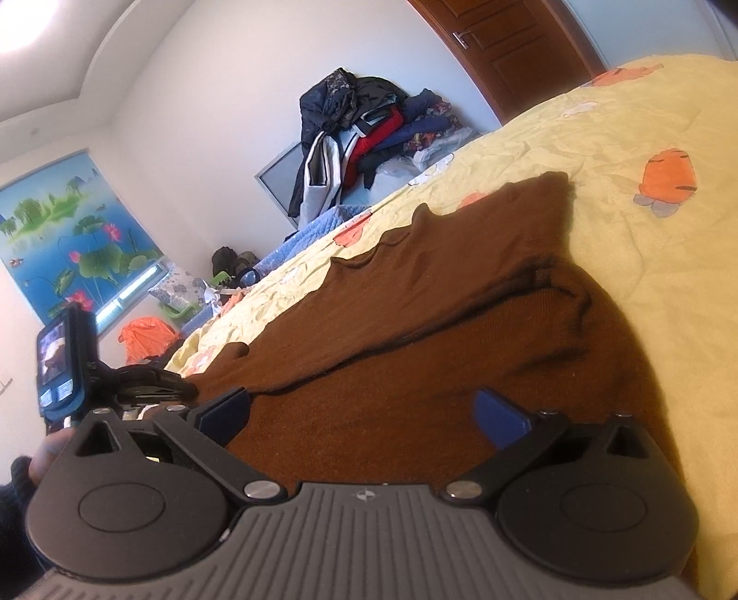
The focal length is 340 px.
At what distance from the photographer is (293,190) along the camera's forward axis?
8.260ft

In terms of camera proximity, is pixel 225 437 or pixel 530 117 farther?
pixel 530 117

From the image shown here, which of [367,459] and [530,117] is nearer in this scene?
[367,459]

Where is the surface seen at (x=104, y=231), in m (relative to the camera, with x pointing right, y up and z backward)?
(-2.055, 0.622, -2.074)

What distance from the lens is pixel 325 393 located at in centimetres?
23.2

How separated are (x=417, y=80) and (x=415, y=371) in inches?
91.92

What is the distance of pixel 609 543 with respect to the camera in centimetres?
3.5

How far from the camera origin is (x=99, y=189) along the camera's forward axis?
6.918 ft

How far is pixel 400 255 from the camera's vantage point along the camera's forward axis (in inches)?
13.49

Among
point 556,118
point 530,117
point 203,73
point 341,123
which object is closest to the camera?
point 556,118

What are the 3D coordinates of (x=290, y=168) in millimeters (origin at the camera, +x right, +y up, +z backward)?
(-572, 1075, -2420)

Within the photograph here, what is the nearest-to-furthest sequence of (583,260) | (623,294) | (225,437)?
(225,437) → (623,294) → (583,260)

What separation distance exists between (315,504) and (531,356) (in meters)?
0.119

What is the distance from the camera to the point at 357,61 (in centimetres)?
188.6

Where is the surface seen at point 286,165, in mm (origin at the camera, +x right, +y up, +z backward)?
(-605, 1104, -2409)

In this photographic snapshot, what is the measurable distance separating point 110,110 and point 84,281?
1.786m

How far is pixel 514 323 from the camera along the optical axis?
0.162 m

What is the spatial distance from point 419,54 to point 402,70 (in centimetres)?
16.9

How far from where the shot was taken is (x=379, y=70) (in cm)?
190.1

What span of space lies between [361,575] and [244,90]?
2821 mm

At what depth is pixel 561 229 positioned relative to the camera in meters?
0.192

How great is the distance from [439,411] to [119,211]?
307.4 centimetres

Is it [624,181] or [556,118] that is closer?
[624,181]
